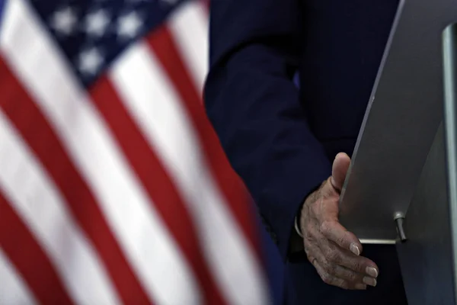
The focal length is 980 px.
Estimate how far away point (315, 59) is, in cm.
207.8
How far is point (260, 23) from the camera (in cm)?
208.6
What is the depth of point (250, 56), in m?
2.061
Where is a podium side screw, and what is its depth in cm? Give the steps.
Location: (400, 226)
Edge pixels: (397, 212), (403, 242)
Apparent span = sqrt((403 - 397)**2 + (242 - 212)**2) = 31 px
Real span ~ 4.5 cm
Distance = focal length * real span / apparent span = 980 * 4.5 / 31 = 142.3 cm
